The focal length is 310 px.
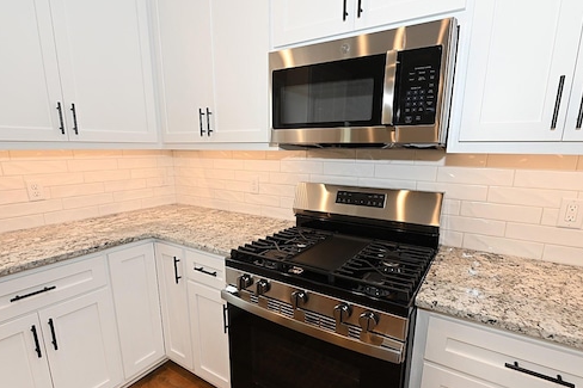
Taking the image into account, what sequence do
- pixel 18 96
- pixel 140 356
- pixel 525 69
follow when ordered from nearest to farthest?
pixel 525 69
pixel 18 96
pixel 140 356

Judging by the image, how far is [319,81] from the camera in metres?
1.36

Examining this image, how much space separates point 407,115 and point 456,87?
0.20 metres

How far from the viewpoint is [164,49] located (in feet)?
6.46

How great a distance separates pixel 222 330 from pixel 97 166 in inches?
53.8

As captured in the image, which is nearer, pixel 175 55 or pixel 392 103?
pixel 392 103

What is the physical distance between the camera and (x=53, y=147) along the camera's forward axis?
163 centimetres

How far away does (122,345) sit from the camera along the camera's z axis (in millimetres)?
1719

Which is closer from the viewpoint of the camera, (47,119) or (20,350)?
(20,350)

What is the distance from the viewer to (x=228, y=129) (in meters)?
1.77

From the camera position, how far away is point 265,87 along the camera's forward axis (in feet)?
5.22

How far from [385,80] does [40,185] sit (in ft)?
6.39

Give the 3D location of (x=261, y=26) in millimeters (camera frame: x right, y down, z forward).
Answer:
(-145, -794, 1553)

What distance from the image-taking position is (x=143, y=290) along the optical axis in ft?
5.89

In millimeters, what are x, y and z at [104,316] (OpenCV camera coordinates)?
(-989, 656, 1624)

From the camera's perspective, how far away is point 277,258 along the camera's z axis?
1266 millimetres

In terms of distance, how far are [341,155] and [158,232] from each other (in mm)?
1128

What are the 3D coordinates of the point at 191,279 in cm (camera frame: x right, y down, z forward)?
(-55, 48, 169)

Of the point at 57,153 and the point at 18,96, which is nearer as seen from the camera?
the point at 18,96

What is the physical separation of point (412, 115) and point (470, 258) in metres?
0.69

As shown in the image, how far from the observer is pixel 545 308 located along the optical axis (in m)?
0.94

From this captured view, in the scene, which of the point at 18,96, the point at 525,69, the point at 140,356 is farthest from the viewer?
the point at 140,356

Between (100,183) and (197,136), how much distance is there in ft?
2.57
